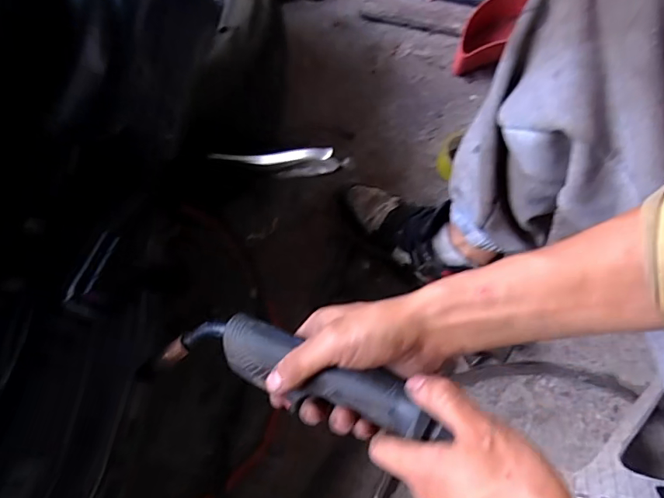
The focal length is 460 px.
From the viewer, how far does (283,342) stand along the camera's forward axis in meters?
0.349

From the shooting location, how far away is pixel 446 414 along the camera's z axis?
28.0 cm

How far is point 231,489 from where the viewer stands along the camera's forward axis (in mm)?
588

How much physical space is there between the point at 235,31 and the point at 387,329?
539 millimetres

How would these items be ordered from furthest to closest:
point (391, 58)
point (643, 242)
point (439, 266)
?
point (391, 58)
point (439, 266)
point (643, 242)

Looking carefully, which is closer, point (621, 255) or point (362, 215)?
point (621, 255)

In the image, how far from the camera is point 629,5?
0.996 ft

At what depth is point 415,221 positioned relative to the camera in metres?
0.646

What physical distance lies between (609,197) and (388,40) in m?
0.689

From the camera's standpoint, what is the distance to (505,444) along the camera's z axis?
26.4 centimetres

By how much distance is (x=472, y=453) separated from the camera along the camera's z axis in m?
0.266

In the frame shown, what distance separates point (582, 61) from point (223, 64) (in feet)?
1.554

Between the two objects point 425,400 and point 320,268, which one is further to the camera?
point 320,268

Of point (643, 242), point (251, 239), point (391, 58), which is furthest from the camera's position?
point (391, 58)

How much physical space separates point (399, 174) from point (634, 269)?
22.04 inches

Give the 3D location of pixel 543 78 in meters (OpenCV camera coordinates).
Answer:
(0.166, -0.135, 0.363)

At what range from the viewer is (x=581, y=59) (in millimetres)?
341

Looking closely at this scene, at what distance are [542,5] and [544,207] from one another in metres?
0.197

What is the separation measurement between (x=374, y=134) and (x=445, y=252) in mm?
327

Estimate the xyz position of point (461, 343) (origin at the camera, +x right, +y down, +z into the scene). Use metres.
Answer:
(0.088, 0.064, 0.313)

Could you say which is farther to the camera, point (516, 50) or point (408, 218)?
point (408, 218)

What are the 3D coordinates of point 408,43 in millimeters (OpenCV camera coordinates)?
(157, -424, 950)

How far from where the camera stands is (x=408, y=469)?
28.3 centimetres
